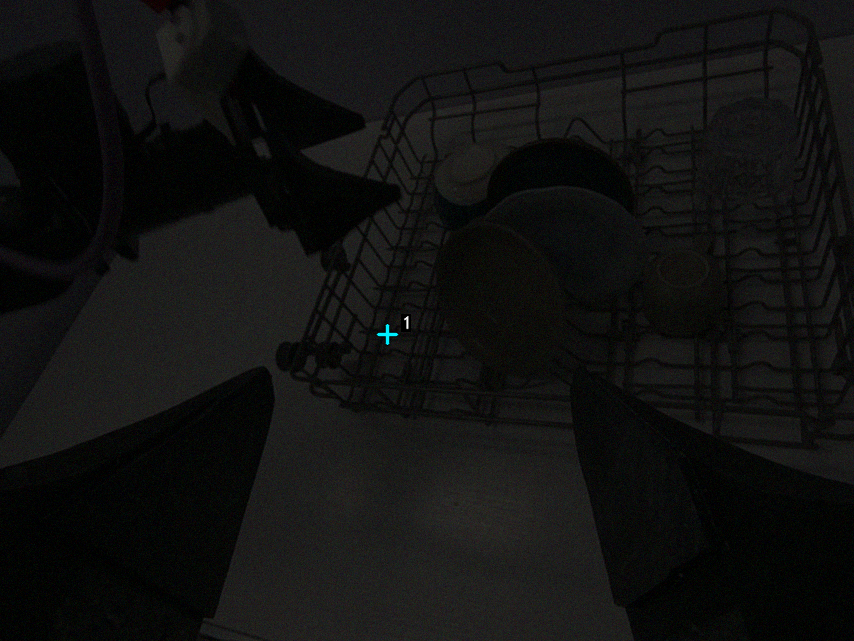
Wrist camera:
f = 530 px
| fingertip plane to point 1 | 278 millimeters. |
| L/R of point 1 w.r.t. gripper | Left. |
